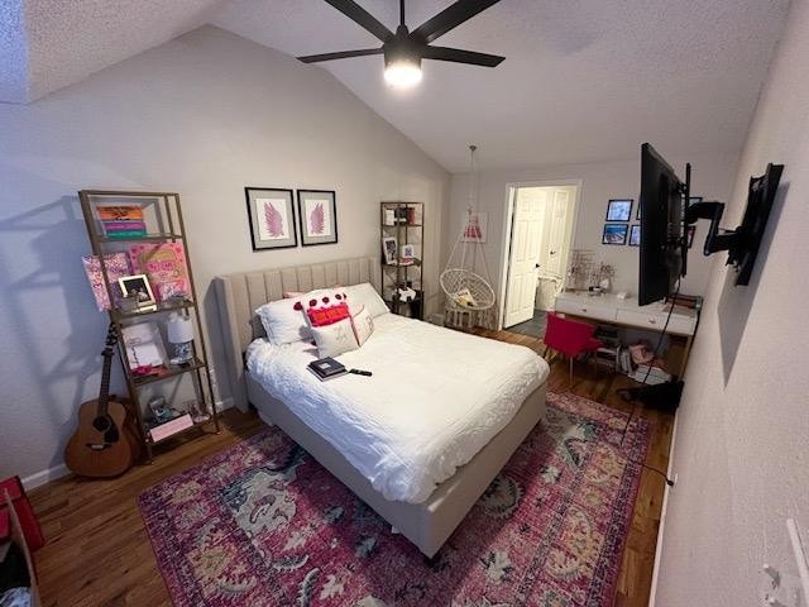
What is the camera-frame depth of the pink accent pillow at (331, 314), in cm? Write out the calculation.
Opposite edges: (307, 318), (349, 311)
Actual size across the line of sight ≈ 33.0 cm
Size in pixels = sqrt((349 - 307)^2 + (318 - 311)^2) = 43 px
Focal length ≈ 340 px
Distance from the camera = focal length * actual size / size in pixels = 340 * 33.0 / 43 = 260.9 cm
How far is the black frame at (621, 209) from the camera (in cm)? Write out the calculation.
Opposite edges: (606, 210), (632, 210)
Actual size across the line of sight ≈ 26.8 cm
Size in pixels = 632 - 606 = 26 px
Distance from the camera = focal length * actual size / size in pixels = 340 * 26.8 / 26 = 350.5 cm
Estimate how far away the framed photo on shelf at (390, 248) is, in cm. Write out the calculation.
Opposite edges: (389, 236), (391, 264)
Actual size across the line of sight ≈ 32.6 cm
Size in pixels = sqrt((391 - 389)^2 + (264 - 236)^2) = 28 px
Distance from the camera = focal length * actual size / size in pixels = 340 * 32.6 / 28 = 395.9 cm
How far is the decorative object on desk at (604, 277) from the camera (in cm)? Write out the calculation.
Opposite edges: (602, 261), (602, 293)
Actual size across the line of sight ≈ 34.2 cm
Size in pixels = 293 - 261 = 32 px
Distance from the camera = focal length * actual size / size in pixels = 340 * 34.2 / 32 = 363.4 cm
